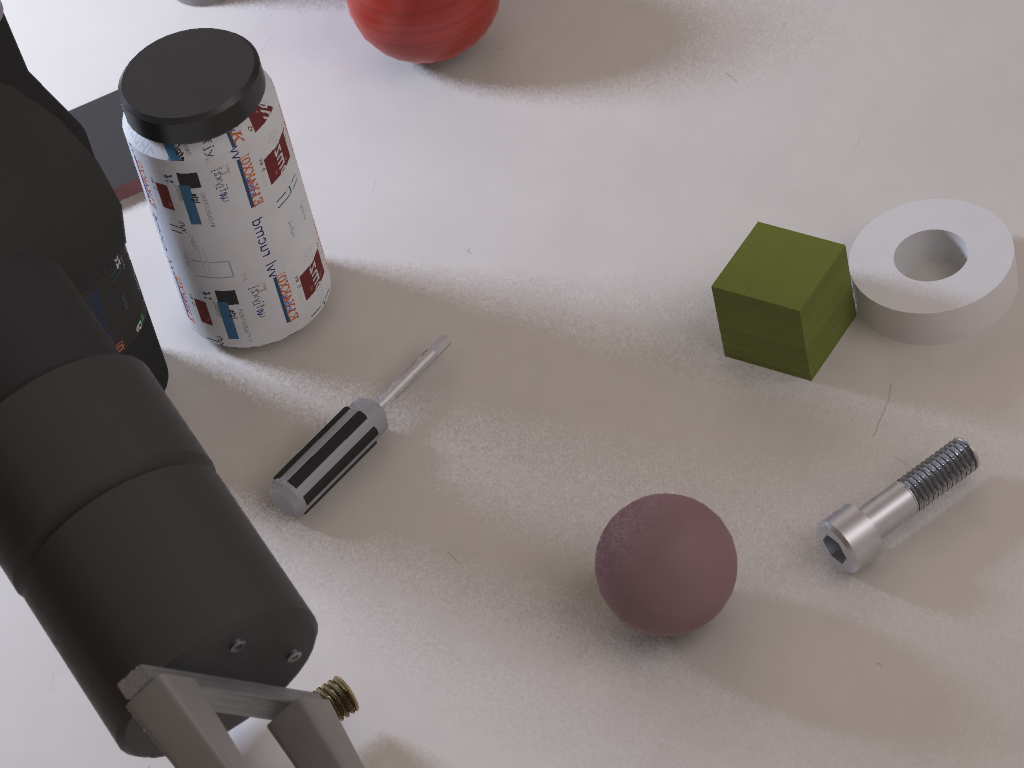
Query: How wide is the ball at (x=666, y=564), so I know how far to open the claw?
Result: Approximately 0.2 ft.
Query: How wide is the jar at (x=223, y=187), so I know how far to open the claw?
Result: Approximately 0.2 ft.
Query: What distance is the bolt at (x=892, y=506) from the camera at?
Result: Approximately 4.8 ft.
Query: If you measured the jar at (x=223, y=187) with a tape, what would you get along its longest side?
Result: Approximately 0.5 ft.
